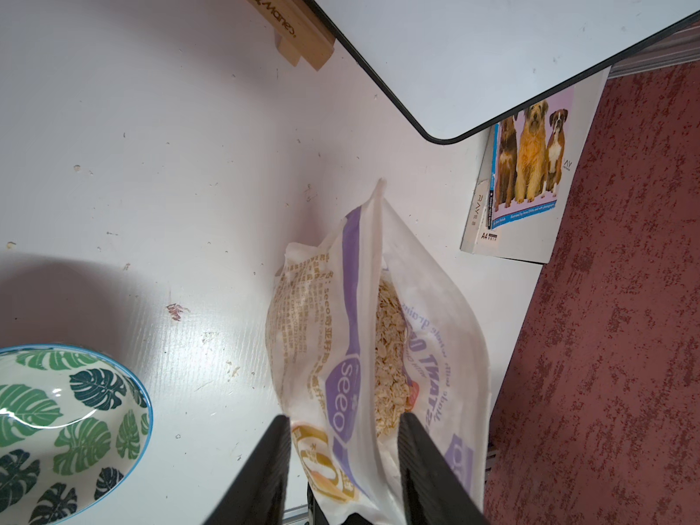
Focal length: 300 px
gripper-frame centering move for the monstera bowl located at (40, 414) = left: 22 cm and down: 10 cm
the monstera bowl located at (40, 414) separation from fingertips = 25 cm
